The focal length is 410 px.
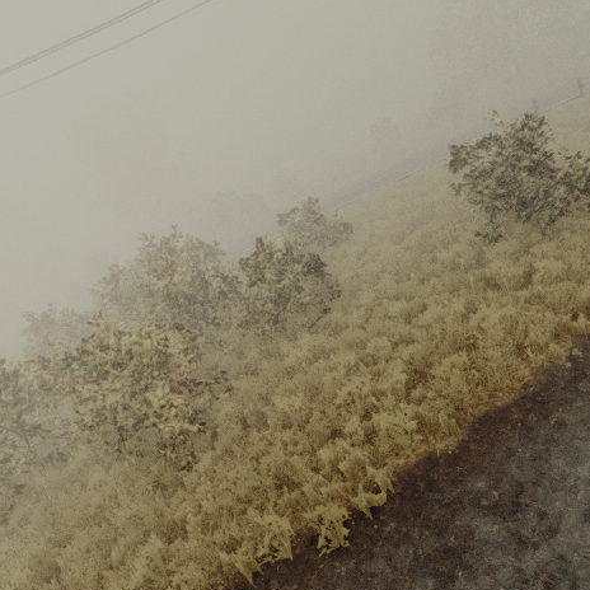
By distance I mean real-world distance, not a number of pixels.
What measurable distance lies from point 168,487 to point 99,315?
345 cm

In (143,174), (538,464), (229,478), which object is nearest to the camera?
(538,464)

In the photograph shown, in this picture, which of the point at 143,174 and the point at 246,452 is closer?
the point at 246,452

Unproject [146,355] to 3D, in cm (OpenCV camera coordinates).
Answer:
(-275, 113, 743)

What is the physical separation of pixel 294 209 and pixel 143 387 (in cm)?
1010

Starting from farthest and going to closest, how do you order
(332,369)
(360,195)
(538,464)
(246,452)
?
(360,195), (332,369), (246,452), (538,464)

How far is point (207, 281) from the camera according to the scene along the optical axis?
11.1 m

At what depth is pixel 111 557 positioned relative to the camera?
5.83m

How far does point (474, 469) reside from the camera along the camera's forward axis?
5.16m

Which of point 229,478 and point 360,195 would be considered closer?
point 229,478

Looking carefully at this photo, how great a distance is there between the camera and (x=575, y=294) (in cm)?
676

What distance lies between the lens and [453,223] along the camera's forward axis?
41.1 feet

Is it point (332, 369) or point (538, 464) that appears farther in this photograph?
point (332, 369)

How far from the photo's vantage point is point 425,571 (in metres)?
4.33

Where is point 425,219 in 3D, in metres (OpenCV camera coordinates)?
(4.38, -2.54, 13.95)

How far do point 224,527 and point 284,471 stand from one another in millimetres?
1097

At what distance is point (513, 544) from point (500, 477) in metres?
0.84

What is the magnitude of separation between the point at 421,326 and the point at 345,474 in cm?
391

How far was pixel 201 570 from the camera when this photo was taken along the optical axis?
195 inches

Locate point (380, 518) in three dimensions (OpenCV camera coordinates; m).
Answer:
(1.07, 2.80, 5.07)

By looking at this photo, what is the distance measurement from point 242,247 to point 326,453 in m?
20.3
